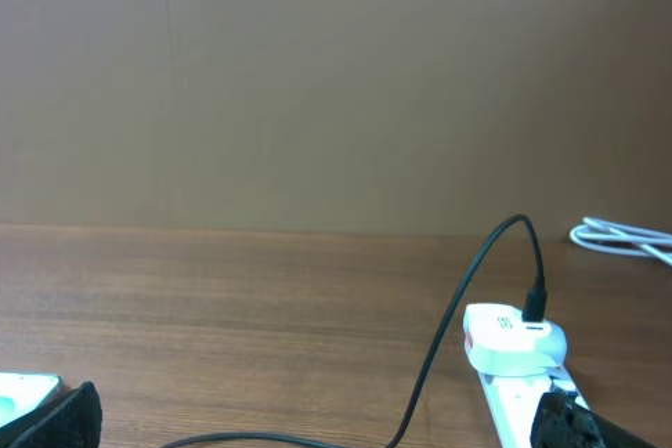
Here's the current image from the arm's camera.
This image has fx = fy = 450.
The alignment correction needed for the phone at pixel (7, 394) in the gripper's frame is 23.9 cm to the left and 17.3 cm down.
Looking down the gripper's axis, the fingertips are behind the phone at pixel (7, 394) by 19.0 cm.
